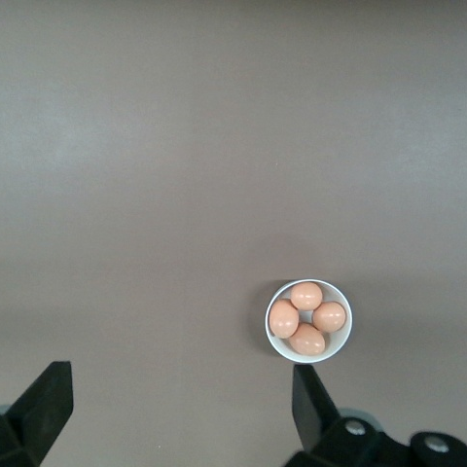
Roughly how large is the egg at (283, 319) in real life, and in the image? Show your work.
Real size ≈ 5.1 cm
Edges: (283, 300), (283, 338)
Size in pixels = 338 - 300 = 38 px
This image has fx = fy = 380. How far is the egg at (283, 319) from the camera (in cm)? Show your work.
Depth = focal length * real size / size in pixels = 380 * 5.1 / 38 = 51.0 cm
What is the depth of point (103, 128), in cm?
53.3
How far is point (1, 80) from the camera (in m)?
0.526
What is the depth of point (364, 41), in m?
0.514
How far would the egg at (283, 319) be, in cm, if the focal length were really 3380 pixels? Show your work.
Depth = focal length * real size / size in pixels = 3380 * 5.1 / 38 = 453.6 cm
